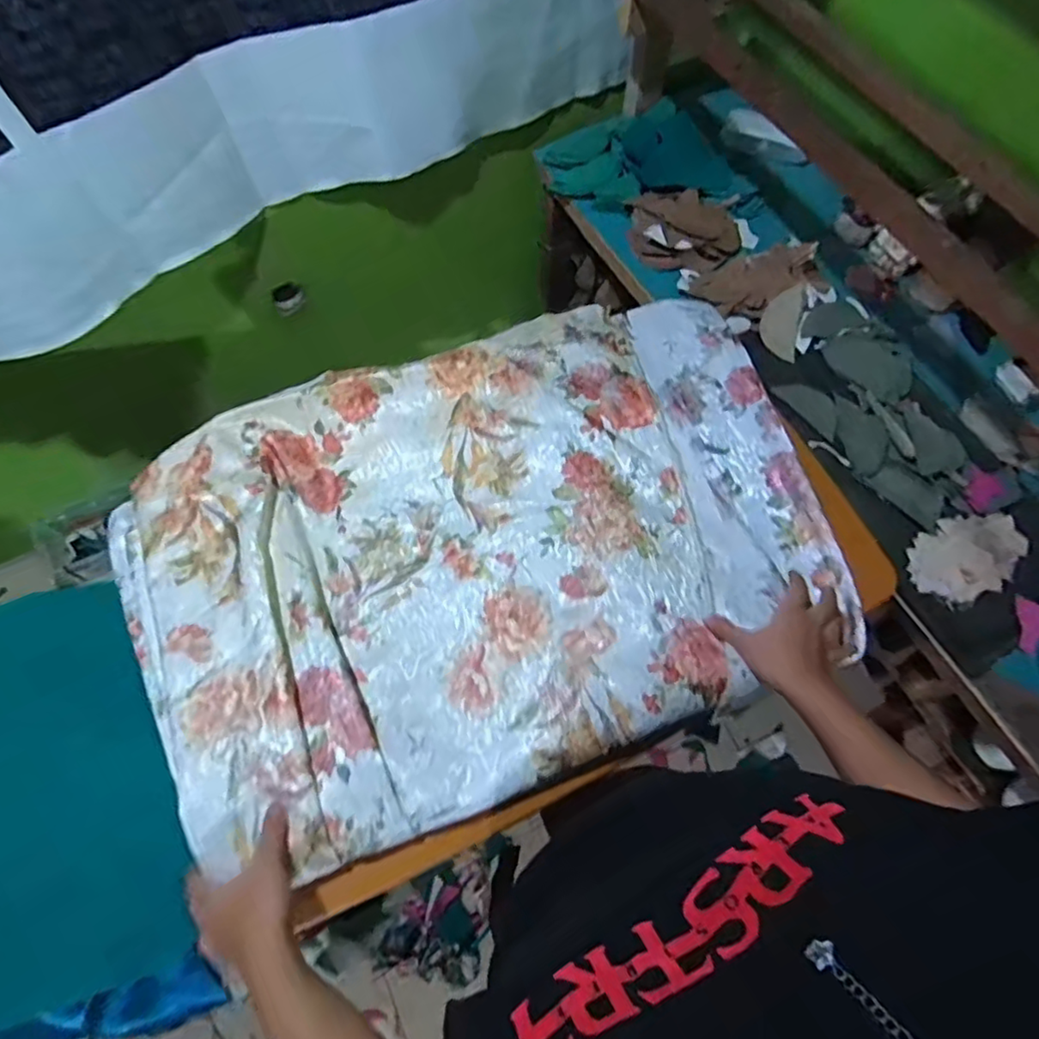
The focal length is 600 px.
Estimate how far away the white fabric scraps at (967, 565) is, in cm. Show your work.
Edge pixels: (906, 552), (1028, 552)
Real size ≈ 15.2 cm
Size in the image = 1028 - 906 = 122 px
Depth = focal length · real size / size in the image = 600 · 15.2 / 122 = 74.8 cm
